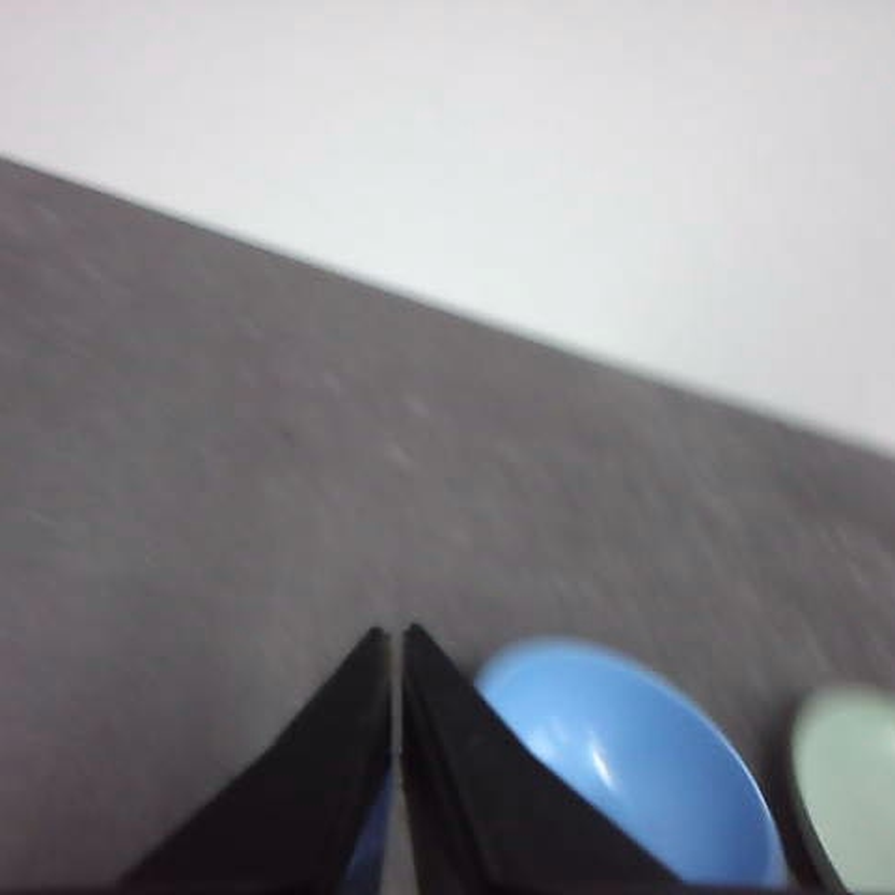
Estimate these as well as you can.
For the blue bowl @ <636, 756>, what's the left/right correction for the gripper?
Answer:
109 millimetres to the right
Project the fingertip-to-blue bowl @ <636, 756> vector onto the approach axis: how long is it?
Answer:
212 millimetres
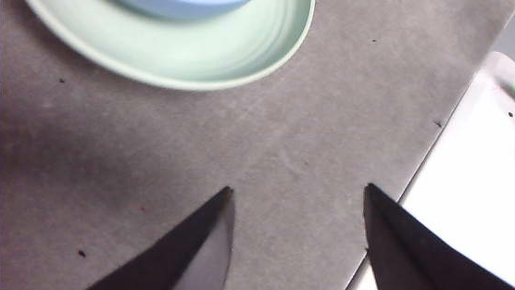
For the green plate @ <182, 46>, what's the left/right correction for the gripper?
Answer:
97 millimetres to the left
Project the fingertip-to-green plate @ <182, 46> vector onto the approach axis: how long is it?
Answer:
231 millimetres
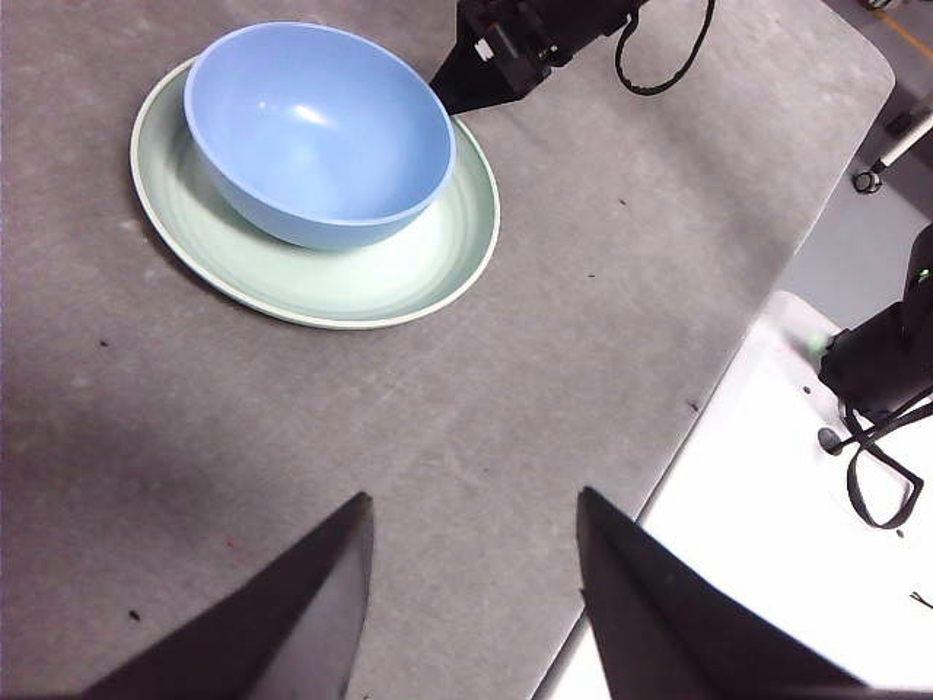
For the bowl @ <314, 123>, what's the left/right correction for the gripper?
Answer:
100 millimetres to the left
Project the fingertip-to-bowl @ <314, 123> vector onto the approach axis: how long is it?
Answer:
320 millimetres
